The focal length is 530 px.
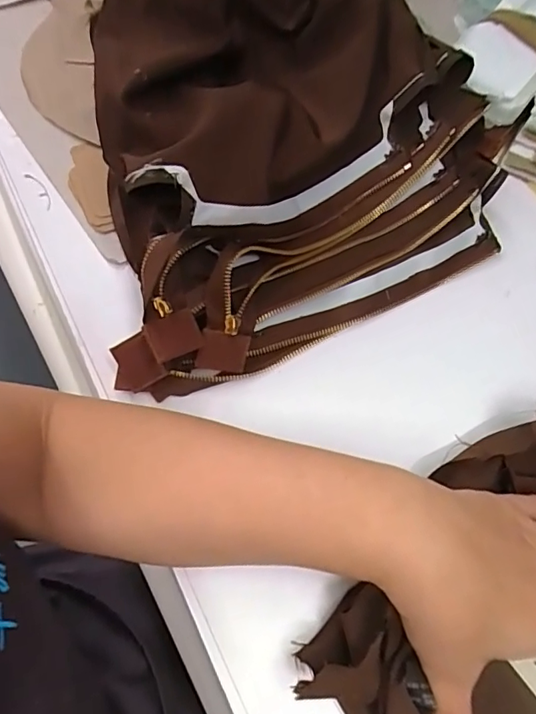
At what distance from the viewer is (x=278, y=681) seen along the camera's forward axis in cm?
30.3

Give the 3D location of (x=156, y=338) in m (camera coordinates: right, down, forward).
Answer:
(-0.070, -0.012, 0.327)

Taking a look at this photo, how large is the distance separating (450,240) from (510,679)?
0.29 metres

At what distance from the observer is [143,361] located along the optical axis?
0.35 metres

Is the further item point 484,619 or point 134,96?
point 134,96

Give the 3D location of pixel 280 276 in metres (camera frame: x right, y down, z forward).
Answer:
(0.009, -0.059, 0.379)

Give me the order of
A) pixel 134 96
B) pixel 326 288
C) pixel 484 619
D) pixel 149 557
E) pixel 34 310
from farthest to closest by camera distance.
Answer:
pixel 34 310
pixel 326 288
pixel 134 96
pixel 149 557
pixel 484 619

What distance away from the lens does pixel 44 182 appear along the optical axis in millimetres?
435

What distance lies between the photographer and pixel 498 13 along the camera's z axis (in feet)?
1.57

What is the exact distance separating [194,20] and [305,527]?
296 mm

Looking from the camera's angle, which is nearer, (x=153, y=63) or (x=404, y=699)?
(x=404, y=699)

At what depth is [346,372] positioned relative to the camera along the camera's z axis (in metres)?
0.38

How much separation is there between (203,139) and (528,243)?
11.22 inches

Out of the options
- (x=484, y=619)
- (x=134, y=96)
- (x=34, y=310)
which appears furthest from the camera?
(x=34, y=310)

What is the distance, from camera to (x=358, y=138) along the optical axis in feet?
1.30

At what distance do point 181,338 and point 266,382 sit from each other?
0.232 ft

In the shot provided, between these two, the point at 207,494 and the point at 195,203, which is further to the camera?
the point at 195,203

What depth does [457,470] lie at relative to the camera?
0.34m

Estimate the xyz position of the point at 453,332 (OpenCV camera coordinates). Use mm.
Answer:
(141, -19, 405)

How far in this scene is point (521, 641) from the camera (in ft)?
0.84

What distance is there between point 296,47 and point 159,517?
38.5 centimetres

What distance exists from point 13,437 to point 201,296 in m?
0.14

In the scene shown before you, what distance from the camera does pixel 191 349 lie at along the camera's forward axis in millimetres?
337
